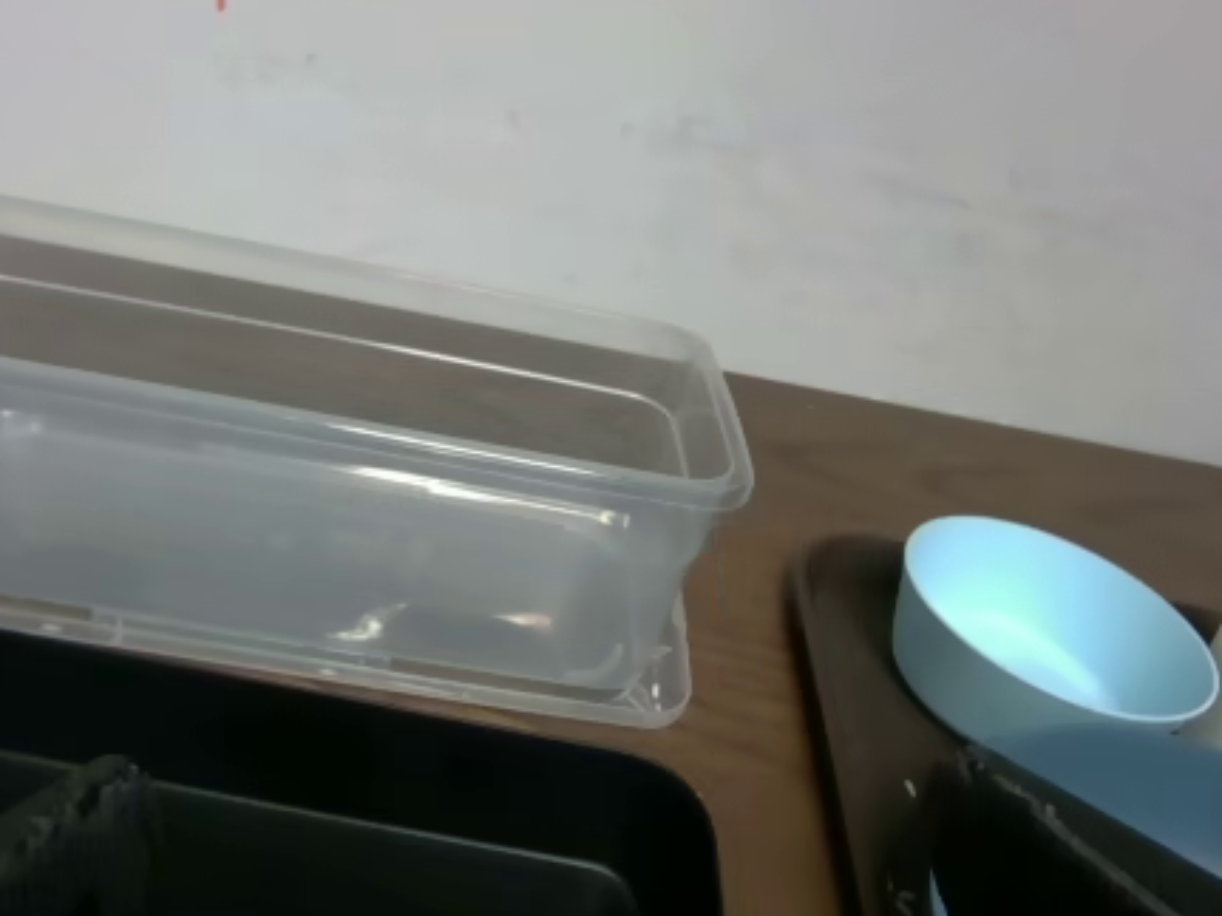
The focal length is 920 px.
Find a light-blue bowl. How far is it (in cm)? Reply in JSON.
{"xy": [1044, 645], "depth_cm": 40.5}
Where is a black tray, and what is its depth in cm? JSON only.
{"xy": [406, 846], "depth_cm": 27.5}
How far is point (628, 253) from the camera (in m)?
0.59
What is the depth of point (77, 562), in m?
0.31
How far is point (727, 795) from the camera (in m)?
0.31
